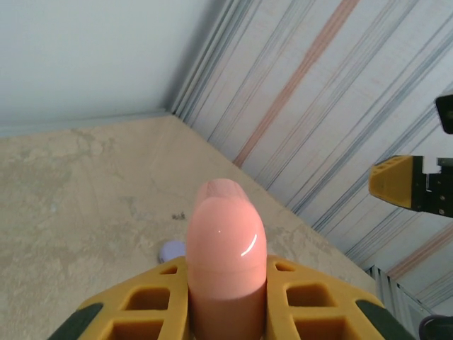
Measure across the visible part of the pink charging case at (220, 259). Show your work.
Actual span ≈ 2.1 cm
Endpoints: (186, 259), (266, 259)
Span in pixels = 266 − 186 = 80 px
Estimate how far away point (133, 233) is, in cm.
41.9
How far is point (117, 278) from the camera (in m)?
0.352
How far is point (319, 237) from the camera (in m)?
0.718
